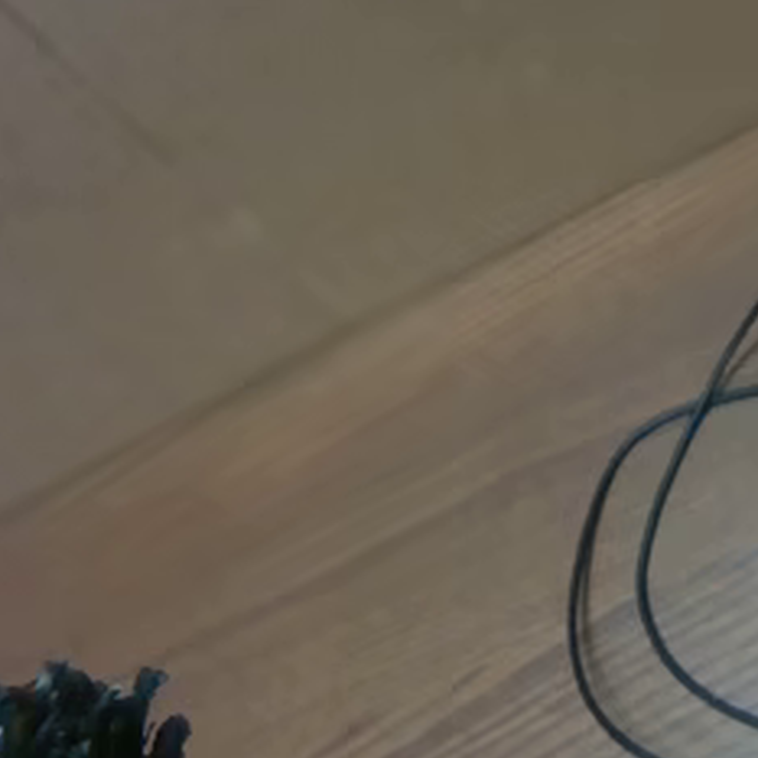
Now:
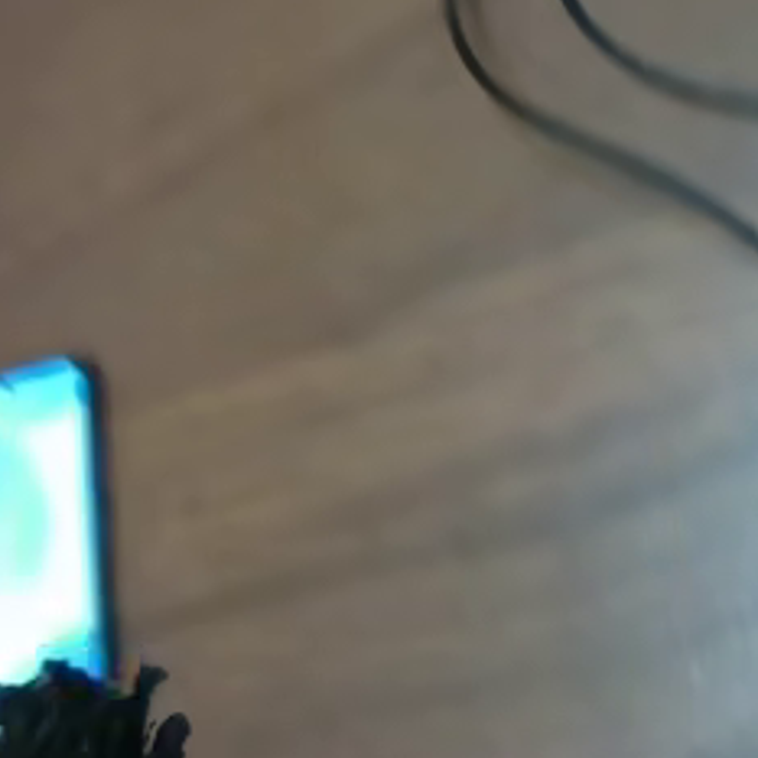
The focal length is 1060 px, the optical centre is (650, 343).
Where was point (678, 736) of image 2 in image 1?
out of view
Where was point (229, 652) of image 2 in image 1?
out of view
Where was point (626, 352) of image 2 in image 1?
out of view
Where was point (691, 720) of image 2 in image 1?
out of view
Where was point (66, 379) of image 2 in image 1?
out of view
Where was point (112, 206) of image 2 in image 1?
out of view
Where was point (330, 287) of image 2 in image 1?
out of view
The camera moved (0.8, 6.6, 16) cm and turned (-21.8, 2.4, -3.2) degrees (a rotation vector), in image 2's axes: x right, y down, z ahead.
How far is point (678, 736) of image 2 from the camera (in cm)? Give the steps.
Same point in image 1: out of view, so can't triangulate
Estimated depth ≈ 31.6 cm
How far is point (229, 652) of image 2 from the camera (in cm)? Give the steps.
Same point in image 1: out of view, so can't triangulate
Estimated depth ≈ 36.7 cm
